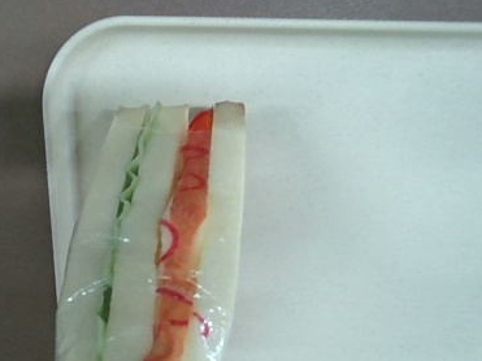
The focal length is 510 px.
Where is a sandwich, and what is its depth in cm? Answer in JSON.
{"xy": [153, 273], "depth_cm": 13.8}
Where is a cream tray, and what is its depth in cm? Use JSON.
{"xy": [407, 247], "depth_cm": 22.4}
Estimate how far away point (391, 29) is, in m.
0.19
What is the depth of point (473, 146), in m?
0.21
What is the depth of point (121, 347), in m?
0.13
